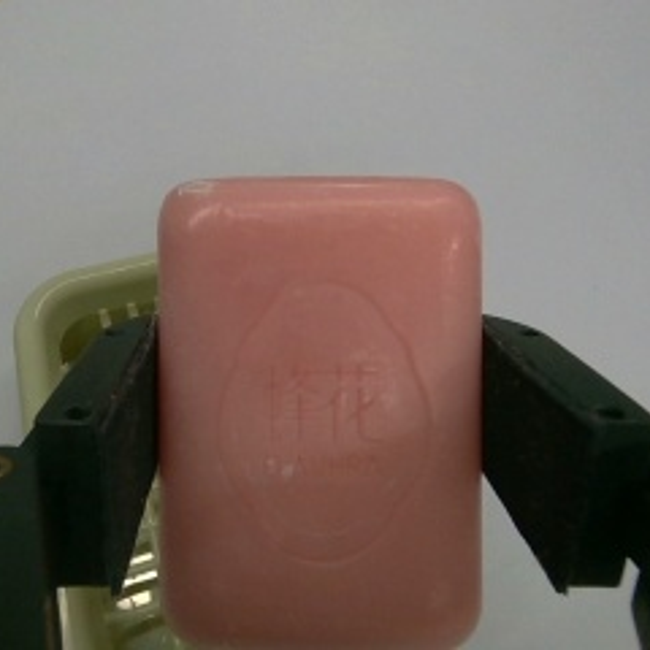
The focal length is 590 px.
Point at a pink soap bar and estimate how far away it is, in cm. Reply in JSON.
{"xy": [320, 315], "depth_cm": 7.6}
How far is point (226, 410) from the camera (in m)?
0.076
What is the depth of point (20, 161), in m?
0.241
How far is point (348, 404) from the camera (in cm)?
7.5
